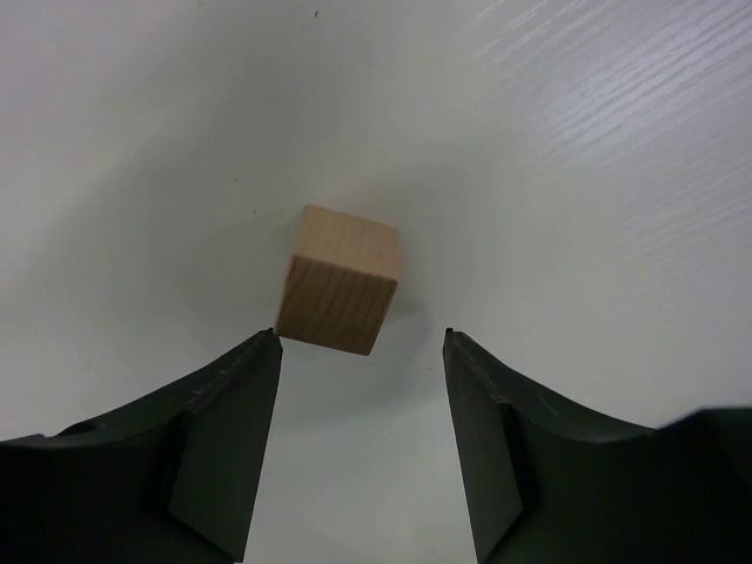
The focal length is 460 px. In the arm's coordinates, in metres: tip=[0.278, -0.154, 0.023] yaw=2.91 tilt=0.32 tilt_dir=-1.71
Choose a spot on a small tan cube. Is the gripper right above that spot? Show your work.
Small tan cube: at (343, 275)
Where the gripper would land: (359, 339)
Error right in the picture ≈ -0.003 m
Error up in the picture ≈ 0.031 m
Picture right, in the arm's axes = (cos(yaw), sin(yaw)) = (cos(2.91), sin(2.91)) = (-0.973, 0.230)
Picture up, in the arm's axes = (-sin(yaw), cos(yaw)) = (-0.230, -0.973)
Move = error right * picture right + error up * picture up = -0.003 * (-0.973, 0.230) + 0.031 * (-0.230, -0.973) = (-0.004, -0.031) m
New position = tip + move = (0.278, -0.154) + (-0.004, -0.031) = (0.274, -0.185) m
Distance to move = sqrt((-0.004)^2 + (-0.031)^2) = 0.031 m
Lined up (within 0.02 m)? 0.031 >= 0.02, so no
